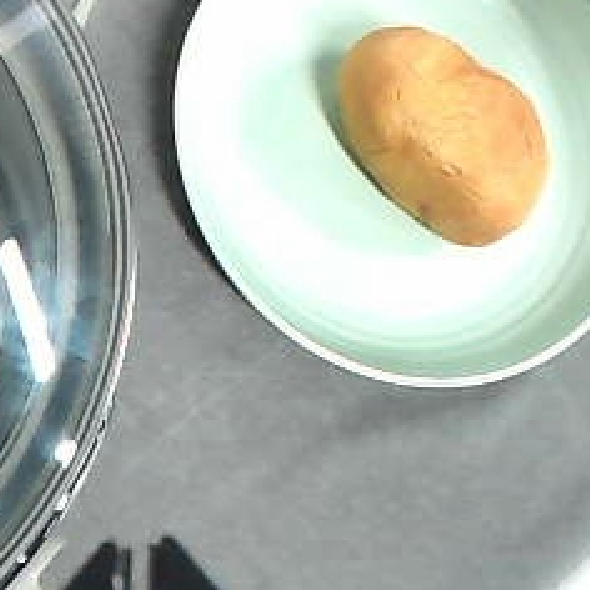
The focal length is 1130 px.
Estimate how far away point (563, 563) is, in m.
0.46
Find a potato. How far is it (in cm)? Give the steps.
Location: (441, 131)
Edges: (345, 62), (533, 203)
Apparent span = √((533 − 345)² + (203 − 62)²) = 235 px
Physical span ≈ 9.1 cm
Depth = focal length × physical span ÷ apparent span = 1130 × 9.1 ÷ 235 = 43.8 cm
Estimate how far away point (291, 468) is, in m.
0.45
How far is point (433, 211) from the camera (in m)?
0.45
